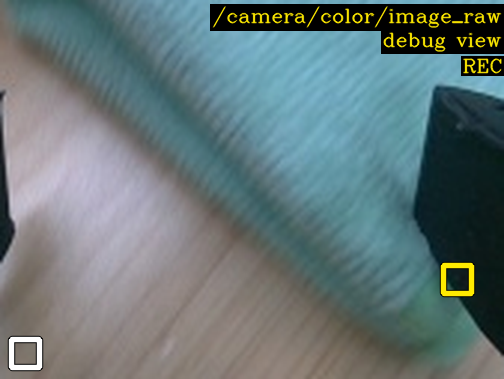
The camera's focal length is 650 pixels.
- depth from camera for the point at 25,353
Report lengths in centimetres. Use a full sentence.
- In this image, the depth of the point at 25,353 is roughly 11.2 centimeters.
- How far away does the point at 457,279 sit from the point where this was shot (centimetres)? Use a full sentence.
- From the viewpoint of this photo, the point at 457,279 is 9.7 centimeters away.
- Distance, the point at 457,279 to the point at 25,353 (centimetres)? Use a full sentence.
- Going straight from the point at 457,279 to the point at 25,353 covers 7.2 centimeters.
